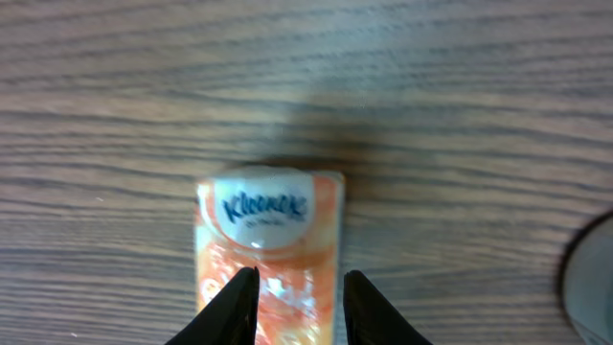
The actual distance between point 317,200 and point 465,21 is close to 88 millimeters.
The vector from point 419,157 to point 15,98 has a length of 175 millimeters.
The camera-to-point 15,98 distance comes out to 135 millimeters.
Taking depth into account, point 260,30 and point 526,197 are 126 millimeters apart.
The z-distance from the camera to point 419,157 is 125 millimeters.
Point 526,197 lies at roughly 124 millimeters from the camera.
